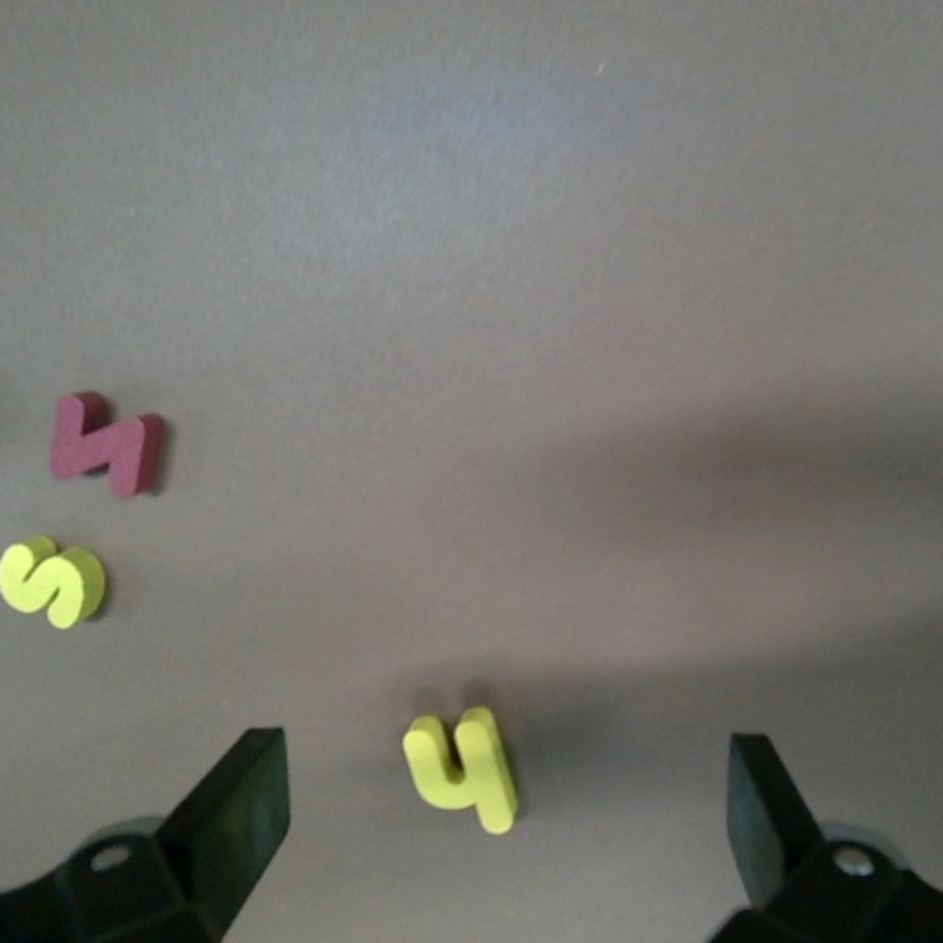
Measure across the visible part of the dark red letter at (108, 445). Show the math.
Real span ≈ 2.6 cm
Opposite edges: (54, 429), (158, 460)
Apparent span = √((158 − 54)² + (460 − 429)²) = 109 px
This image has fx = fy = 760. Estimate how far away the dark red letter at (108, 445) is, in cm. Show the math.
Depth = focal length × real span ÷ apparent span = 760 × 2.6 ÷ 109 = 18.1 cm
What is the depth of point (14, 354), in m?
0.198
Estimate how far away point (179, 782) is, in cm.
21.9
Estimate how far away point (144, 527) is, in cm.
20.4
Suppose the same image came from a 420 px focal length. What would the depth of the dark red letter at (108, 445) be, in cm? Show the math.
Depth = focal length × real span ÷ apparent span = 420 × 2.6 ÷ 109 = 10.0 cm
